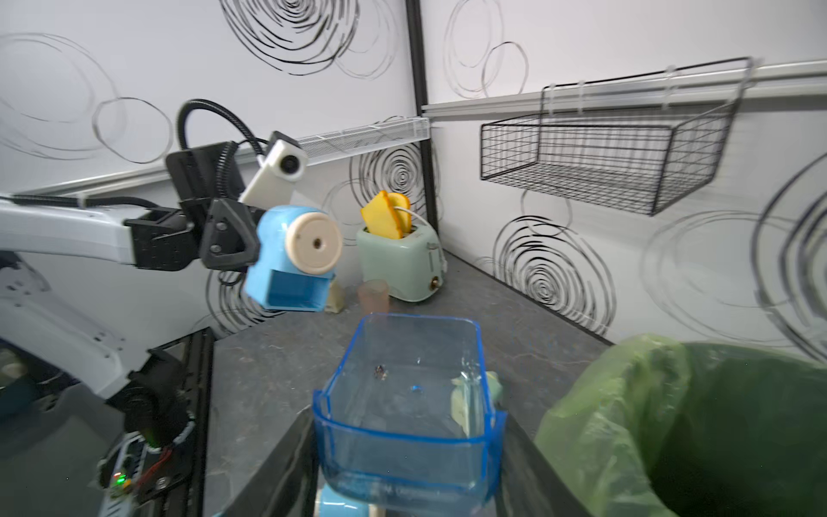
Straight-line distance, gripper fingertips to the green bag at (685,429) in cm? The green bag at (685,429) sits 30.8 centimetres from the gripper's fingertips.
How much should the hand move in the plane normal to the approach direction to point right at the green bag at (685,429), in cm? Aligning the claw with the green bag at (685,429) in the end effector's frame takes 24.6 centimetres to the right and 15.3 centimetres down.
